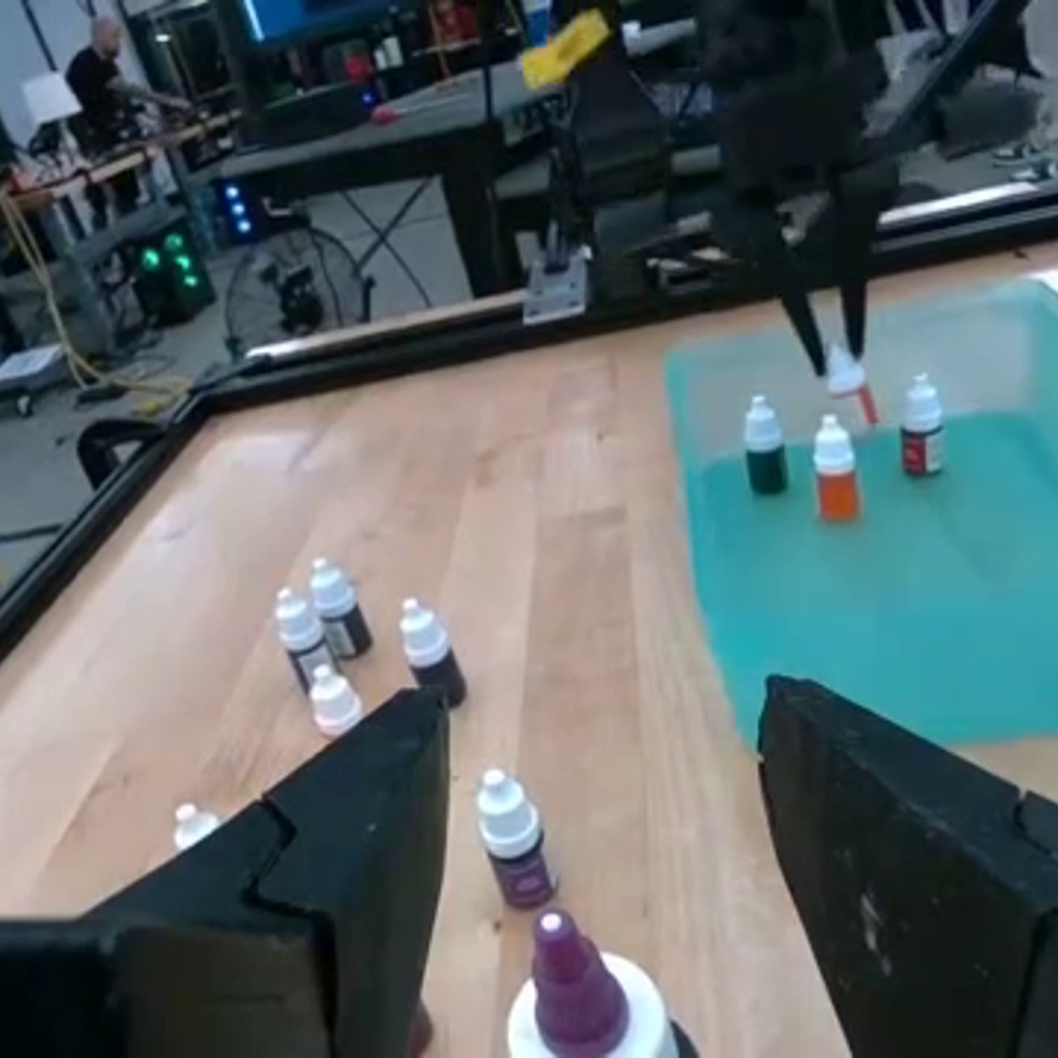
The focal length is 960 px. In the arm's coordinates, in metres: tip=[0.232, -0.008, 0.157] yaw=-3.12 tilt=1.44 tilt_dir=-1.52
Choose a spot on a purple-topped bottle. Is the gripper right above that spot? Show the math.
Purple-topped bottle: at (574, 985)
Going straight down, the gripper lands: below the image
Gap right in the image ≈ -0.013 m
Gap up in the image ≈ 0.008 m
Image right, in the arm's axes = (cos(yaw), sin(yaw)) = (cos(-3.12), sin(-3.12)) = (-1.000, -0.022)
Image up, in the arm's axes = (-sin(yaw), cos(yaw)) = (0.022, -1.000)
Move = gap right · image right + gap up · image up = -0.013 · (-1.000, -0.022) + 0.008 · (0.022, -1.000) = (0.013, -0.008) m
Goal = tip + move = (0.232, -0.008) + (0.013, -0.008) = (0.245, -0.016) m
Distance to move = √(0.013² + (-0.008)²) = 0.015 m
Lined up (within 0.02 m)? 0.015 < 0.02, so yes
